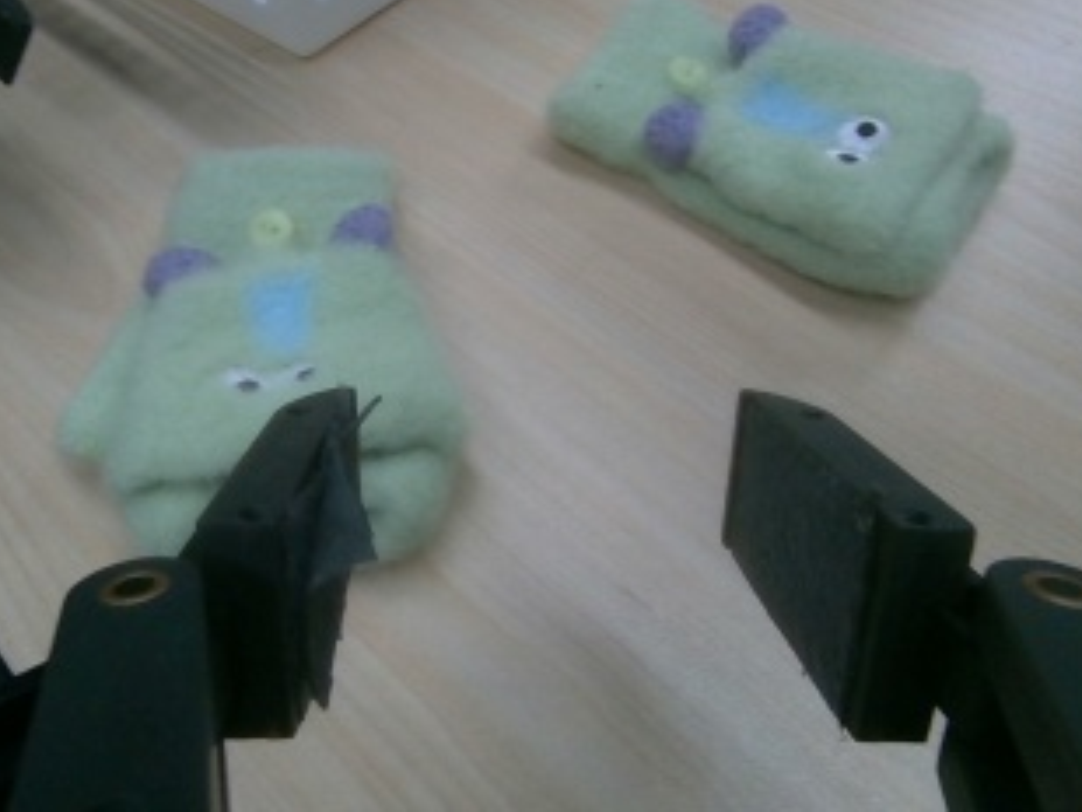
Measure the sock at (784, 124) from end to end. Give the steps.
True size ≈ 10.7 cm
Edge pixels: (607, 35), (976, 220)
Size in pixels = √((976 - 607)² + (220 - 35)²) = 413 px
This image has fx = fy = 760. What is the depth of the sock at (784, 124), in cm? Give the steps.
Depth = focal length · true size / size in pixels = 760 · 10.7 / 413 = 19.7 cm
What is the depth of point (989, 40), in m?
0.23
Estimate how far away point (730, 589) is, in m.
0.15
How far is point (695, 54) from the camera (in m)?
0.21
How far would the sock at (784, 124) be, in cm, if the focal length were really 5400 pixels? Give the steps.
Depth = focal length · true size / size in pixels = 5400 · 10.7 / 413 = 139.9 cm
